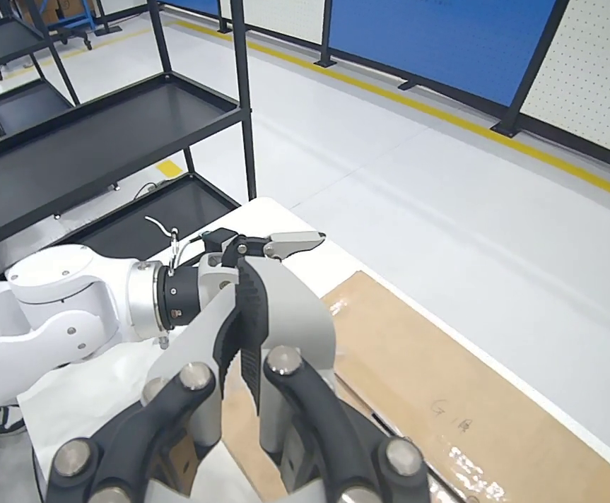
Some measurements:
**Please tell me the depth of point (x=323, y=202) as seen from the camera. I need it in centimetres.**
174 centimeters

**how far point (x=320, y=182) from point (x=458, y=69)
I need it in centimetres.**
126 centimeters

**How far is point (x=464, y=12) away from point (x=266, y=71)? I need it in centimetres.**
142 centimeters

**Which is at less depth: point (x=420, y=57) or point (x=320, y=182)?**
point (x=320, y=182)

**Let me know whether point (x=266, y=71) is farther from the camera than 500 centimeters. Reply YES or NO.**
NO

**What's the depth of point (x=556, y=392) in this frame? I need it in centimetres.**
116 centimeters

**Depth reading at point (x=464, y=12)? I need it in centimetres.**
206 centimeters

